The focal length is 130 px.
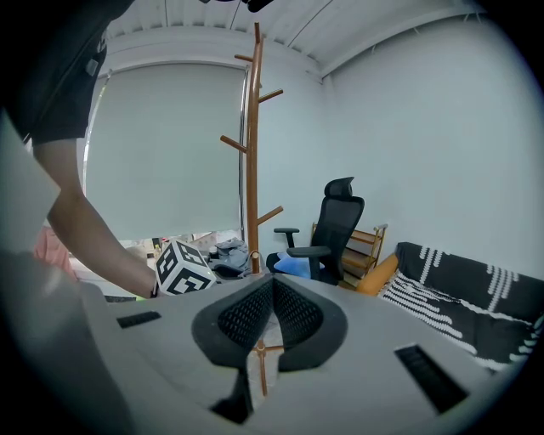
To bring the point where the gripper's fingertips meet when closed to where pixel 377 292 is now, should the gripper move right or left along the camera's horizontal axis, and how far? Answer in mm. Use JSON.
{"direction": "right", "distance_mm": 689}

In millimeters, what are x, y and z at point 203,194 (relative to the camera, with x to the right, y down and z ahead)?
(-724, -194, 1202)

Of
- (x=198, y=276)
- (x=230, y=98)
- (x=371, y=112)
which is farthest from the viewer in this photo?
(x=230, y=98)

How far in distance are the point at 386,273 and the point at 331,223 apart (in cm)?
57.8

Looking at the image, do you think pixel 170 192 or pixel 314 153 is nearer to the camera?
pixel 170 192

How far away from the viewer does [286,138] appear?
1238mm

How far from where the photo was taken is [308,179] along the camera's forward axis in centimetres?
143.1

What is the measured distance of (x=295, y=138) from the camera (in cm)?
128.8

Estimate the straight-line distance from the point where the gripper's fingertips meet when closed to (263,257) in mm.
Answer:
1274

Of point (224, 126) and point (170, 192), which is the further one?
point (224, 126)

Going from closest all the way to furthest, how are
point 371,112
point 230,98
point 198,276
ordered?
point 198,276
point 371,112
point 230,98

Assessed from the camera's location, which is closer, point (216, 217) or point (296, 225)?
point (216, 217)

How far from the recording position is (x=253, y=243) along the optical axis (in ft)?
1.271

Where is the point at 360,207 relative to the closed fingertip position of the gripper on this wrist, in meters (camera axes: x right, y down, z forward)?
(0.553, -0.093, 0.622)

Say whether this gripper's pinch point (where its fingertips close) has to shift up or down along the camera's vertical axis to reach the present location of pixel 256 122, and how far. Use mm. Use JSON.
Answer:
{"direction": "up", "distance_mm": 327}

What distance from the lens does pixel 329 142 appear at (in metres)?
1.511

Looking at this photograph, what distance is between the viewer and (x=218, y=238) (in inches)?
52.77

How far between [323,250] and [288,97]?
1.627m

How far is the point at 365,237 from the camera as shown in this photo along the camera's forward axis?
98.2cm

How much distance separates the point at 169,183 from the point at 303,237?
1.569 m

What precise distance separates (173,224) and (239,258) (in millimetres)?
755

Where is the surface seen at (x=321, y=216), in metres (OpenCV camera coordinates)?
(0.449, 0.020, 1.190)

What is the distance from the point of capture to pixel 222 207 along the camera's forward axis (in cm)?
131.0

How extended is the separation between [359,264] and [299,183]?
1.007 meters

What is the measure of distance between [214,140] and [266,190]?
2.519 ft

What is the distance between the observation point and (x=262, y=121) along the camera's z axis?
3.596 feet

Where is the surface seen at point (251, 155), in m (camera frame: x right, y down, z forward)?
(-0.068, -0.168, 0.348)
